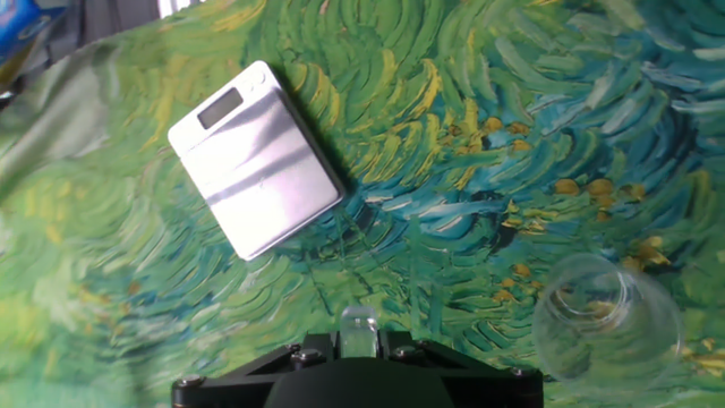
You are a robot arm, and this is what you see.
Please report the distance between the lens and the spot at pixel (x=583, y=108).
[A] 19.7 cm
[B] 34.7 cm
[B] 34.7 cm
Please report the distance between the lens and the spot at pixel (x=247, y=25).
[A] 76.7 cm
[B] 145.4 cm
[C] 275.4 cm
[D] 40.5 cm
[D] 40.5 cm
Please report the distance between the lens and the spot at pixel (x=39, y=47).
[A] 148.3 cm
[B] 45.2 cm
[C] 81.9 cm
[B] 45.2 cm
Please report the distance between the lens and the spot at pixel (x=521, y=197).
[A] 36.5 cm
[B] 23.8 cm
[A] 36.5 cm
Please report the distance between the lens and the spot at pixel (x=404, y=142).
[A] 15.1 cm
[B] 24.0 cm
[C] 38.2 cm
[C] 38.2 cm
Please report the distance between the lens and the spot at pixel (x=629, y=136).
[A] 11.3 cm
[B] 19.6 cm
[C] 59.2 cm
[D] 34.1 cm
[D] 34.1 cm
